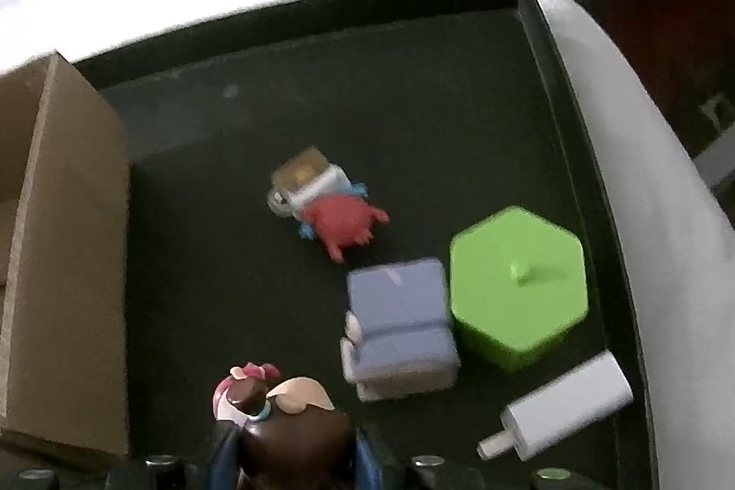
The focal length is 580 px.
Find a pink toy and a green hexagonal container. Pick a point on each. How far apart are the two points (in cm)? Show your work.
Pink toy: at (343, 218), depth ≈ 23.7 cm
Green hexagonal container: at (534, 289), depth ≈ 18.9 cm
Gap in the image plane ≈ 7.1 cm
Depth gap = 23.7 − 18.9 = 4.8 cm
Total distance = √(gap in the image plane² + depth gap²) = √(7.1² + 4.8²) = 8.6 cm
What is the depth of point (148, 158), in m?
0.308
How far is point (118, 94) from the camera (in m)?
0.334
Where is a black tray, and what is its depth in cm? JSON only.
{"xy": [404, 120], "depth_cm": 27.1}
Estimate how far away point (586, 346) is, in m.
0.209
